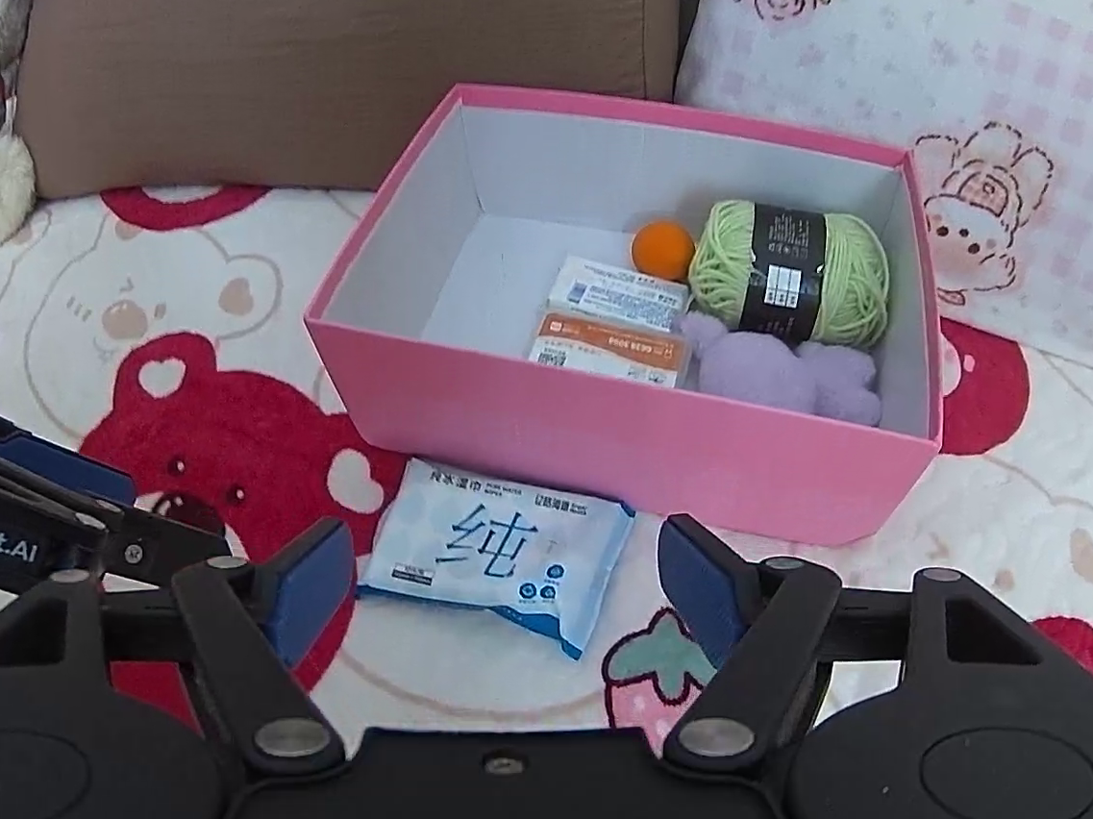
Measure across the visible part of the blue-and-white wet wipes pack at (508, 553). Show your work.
Physical size ≈ 10.7 cm
Endpoints: (384, 515), (607, 584)
Size in the image = √((607 − 384)² + (584 − 515)²) = 233 px
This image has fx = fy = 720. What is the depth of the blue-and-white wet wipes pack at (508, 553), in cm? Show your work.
Depth = focal length × physical size / size in the image = 720 × 10.7 / 233 = 33.1 cm
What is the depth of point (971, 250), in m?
0.38
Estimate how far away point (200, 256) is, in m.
0.51
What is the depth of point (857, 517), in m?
0.31
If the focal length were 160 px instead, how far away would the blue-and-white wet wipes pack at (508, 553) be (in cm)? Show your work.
Depth = focal length × physical size / size in the image = 160 × 10.7 / 233 = 7.3 cm
